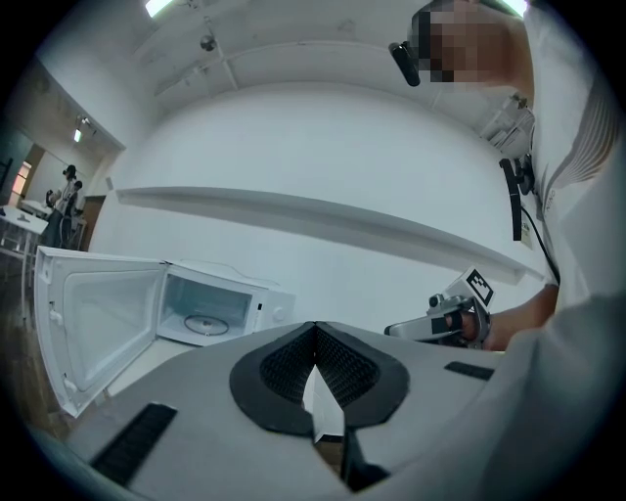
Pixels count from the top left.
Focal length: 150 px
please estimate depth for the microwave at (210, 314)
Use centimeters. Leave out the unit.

57.6

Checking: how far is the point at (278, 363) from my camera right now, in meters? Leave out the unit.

0.063

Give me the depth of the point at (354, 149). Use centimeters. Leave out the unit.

80.9

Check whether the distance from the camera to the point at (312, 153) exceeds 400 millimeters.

Yes

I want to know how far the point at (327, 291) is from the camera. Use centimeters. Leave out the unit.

79.5

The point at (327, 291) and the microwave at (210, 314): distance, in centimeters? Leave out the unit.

60.0

